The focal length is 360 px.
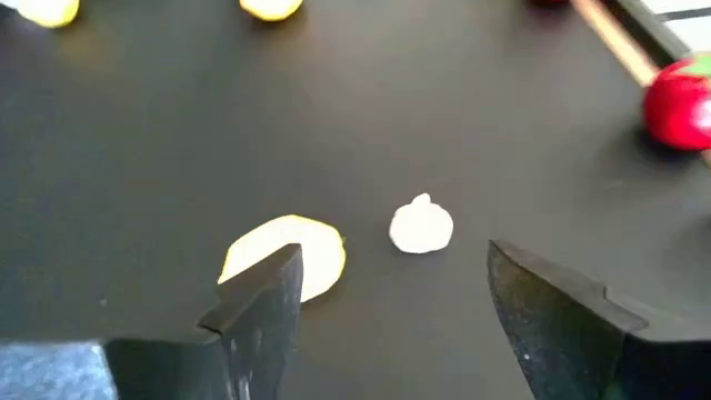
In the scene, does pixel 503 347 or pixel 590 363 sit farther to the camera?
pixel 503 347

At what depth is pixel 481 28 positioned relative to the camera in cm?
35.3

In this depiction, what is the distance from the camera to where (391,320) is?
210 millimetres

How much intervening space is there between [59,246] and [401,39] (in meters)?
0.328

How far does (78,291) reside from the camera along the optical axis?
0.225 meters

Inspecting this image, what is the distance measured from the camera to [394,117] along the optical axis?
0.294 m

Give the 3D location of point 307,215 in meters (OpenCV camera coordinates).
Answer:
(-0.032, 0.012, 0.249)

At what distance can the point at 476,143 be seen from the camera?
0.908ft

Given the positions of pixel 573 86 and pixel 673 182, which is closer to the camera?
pixel 673 182

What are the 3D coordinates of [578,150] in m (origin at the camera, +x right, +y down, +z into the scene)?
(0.170, -0.036, 0.270)

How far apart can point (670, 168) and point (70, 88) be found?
50.2cm

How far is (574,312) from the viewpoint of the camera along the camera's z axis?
0.070m

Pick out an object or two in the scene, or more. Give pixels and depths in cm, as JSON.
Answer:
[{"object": "garlic", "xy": [421, 226], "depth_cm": 22.6}, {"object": "lemon", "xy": [319, 253], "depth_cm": 19.1}]

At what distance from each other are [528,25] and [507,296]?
1.153ft

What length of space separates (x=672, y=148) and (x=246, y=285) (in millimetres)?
331

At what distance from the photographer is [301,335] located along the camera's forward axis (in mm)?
207

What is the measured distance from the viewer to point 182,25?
37.5cm

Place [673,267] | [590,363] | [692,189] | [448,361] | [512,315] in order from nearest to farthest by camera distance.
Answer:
1. [590,363]
2. [512,315]
3. [448,361]
4. [673,267]
5. [692,189]
